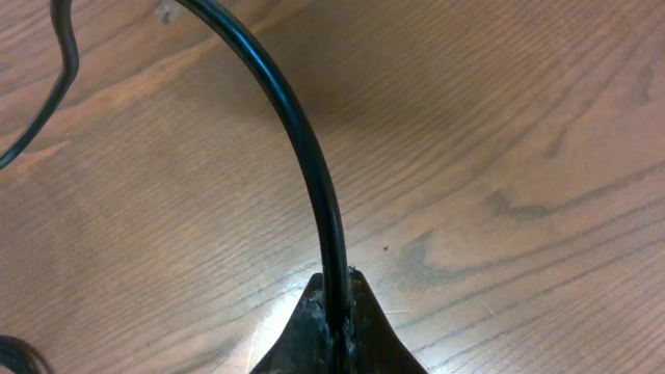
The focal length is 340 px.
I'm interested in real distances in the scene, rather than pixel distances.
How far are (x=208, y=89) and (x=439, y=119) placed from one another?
6.36 inches

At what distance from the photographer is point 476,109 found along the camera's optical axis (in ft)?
0.771

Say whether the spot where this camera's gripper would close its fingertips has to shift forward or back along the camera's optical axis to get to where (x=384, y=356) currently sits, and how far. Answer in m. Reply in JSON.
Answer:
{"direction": "back", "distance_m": 0.039}

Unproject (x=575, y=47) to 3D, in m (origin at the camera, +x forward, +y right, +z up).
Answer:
(0.234, 0.173, 0.097)

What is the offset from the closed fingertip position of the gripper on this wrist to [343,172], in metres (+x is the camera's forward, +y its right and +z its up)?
(0.141, 0.010, 0.044)

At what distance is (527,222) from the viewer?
0.238m

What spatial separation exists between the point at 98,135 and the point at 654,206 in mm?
396

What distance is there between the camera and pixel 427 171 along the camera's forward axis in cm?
23.6

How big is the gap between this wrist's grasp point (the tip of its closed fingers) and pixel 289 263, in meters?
0.146

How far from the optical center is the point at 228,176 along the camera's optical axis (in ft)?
0.770

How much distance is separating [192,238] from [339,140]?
0.123 meters

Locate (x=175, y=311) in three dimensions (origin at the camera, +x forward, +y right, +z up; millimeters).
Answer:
(237, -109, -89)

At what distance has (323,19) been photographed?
232 mm

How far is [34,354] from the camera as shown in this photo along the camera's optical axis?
23.6 cm

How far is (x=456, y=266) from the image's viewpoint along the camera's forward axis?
23.8 cm

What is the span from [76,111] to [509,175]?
306mm

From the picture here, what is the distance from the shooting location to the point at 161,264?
23.6cm

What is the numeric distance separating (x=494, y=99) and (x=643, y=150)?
114 mm

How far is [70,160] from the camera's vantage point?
0.763 ft

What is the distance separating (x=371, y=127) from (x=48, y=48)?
23.0cm

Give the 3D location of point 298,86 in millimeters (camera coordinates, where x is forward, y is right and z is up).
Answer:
(233, -21, 68)

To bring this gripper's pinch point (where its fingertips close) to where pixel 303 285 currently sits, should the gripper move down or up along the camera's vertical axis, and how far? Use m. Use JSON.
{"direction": "down", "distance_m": 0.035}
